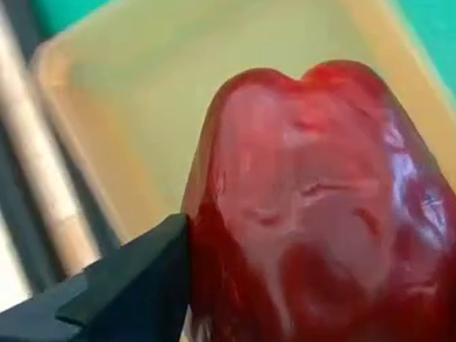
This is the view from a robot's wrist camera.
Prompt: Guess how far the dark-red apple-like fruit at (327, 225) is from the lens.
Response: 8.3 centimetres

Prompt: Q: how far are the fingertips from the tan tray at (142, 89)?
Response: 23.4 centimetres

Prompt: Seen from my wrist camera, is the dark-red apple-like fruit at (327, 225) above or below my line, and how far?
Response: up by 1.6 centimetres

